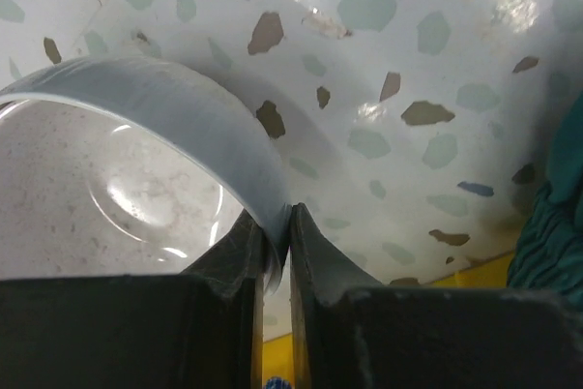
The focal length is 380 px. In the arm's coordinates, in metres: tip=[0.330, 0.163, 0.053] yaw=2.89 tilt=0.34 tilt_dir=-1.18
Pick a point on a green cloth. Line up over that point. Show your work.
Green cloth: pixel (547, 262)
Where the gripper would land: (297, 148)
Offset right in the image ~ 0.094 m
Offset up in the image ~ 0.000 m
Image right, in the arm's axes = (cos(yaw), sin(yaw)) = (cos(2.89), sin(2.89)) = (-0.969, 0.249)
Image up, in the arm's axes = (-sin(yaw), cos(yaw)) = (-0.249, -0.969)
Move = offset right * image right + offset up * image up = 0.094 * (-0.969, 0.249) + 0.000 * (-0.249, -0.969) = (-0.091, 0.023) m
Target = tip + move = (0.330, 0.163) + (-0.091, 0.023) = (0.239, 0.186) m
Distance to move = sqrt((-0.091)**2 + 0.023**2) = 0.094 m
Already lined up (within 0.02 m)? 0.094 >= 0.02, so no
